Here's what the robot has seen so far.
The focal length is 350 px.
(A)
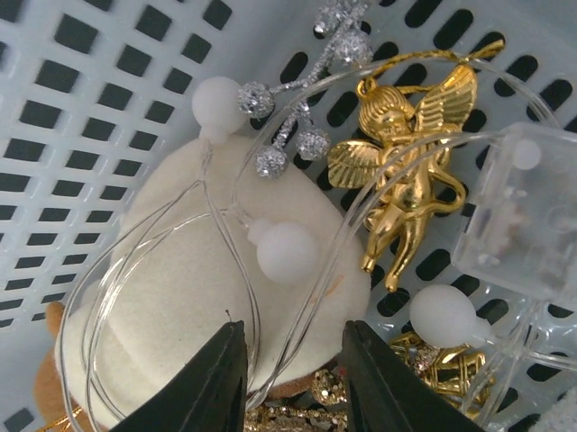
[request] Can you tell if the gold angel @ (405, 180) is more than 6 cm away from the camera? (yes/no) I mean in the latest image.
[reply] Yes.
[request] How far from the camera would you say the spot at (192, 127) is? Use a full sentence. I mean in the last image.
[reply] Judging by eye, the spot at (192, 127) is 11.1 cm from the camera.
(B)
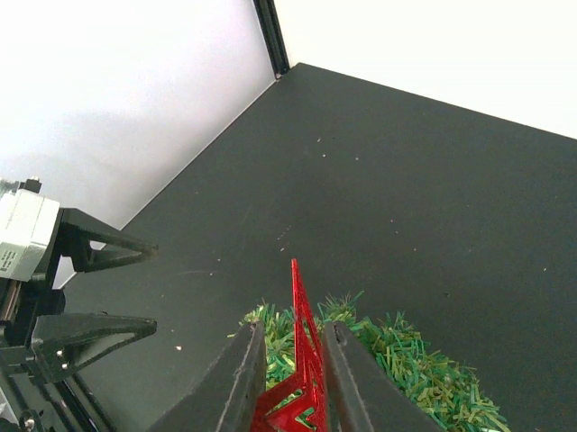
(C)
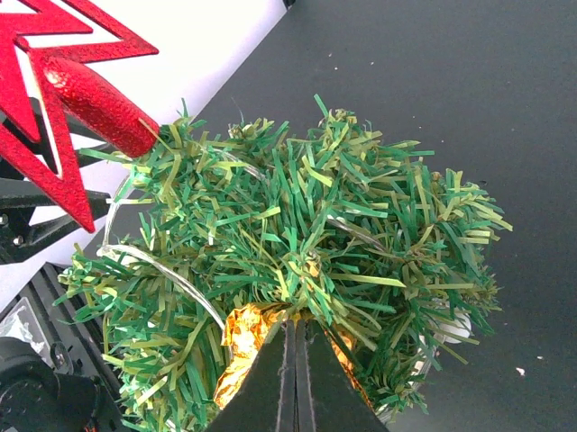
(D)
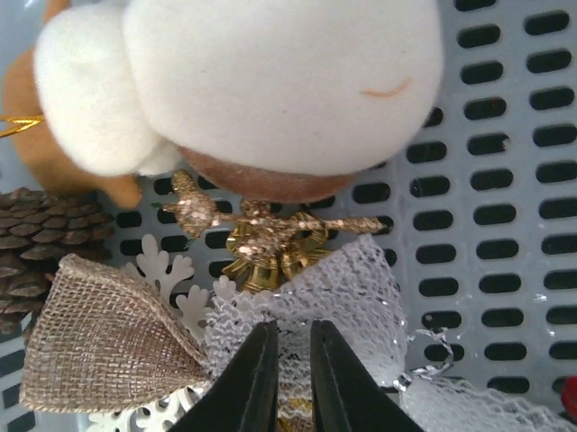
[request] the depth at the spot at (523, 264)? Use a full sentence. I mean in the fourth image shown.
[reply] The z-distance from the camera to the spot at (523, 264) is 9.5 cm.
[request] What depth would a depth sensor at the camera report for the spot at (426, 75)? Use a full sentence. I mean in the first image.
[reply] Looking through the camera, the spot at (426, 75) is about 9.1 cm away.
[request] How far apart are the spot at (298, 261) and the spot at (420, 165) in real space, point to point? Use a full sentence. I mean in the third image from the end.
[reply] The Euclidean distance from the spot at (298, 261) to the spot at (420, 165) measures 25.0 cm.
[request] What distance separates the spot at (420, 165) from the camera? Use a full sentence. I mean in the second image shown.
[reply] The estimated depth of the spot at (420, 165) from the camera is 56.2 cm.
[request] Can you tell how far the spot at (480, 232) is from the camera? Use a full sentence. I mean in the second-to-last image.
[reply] Measured from the camera, the spot at (480, 232) is 12.8 cm away.
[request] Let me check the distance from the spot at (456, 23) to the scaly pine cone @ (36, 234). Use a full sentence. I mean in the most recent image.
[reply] The direct distance between the spot at (456, 23) and the scaly pine cone @ (36, 234) works out to 12.7 cm.
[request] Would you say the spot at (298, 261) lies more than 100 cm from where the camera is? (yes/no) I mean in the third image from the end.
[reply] No.
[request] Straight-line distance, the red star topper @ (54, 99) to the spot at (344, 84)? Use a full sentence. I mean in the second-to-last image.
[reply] The spot at (344, 84) lies at a distance from the red star topper @ (54, 99) of about 50.5 cm.
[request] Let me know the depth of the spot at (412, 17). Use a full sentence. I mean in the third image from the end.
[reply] From the lens, the spot at (412, 17) is about 54.7 cm away.
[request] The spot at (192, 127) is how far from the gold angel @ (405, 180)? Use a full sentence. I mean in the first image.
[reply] Taking depth into account, the gold angel @ (405, 180) and the spot at (192, 127) are 6.7 cm apart.
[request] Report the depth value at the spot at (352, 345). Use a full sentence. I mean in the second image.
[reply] The distance from the camera to the spot at (352, 345) is 7.6 cm.
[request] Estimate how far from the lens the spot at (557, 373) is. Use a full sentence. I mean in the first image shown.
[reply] Measured from the camera, the spot at (557, 373) is 9.0 cm away.
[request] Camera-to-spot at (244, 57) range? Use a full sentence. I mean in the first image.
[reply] The image puts the spot at (244, 57) at a depth of 10.4 cm.
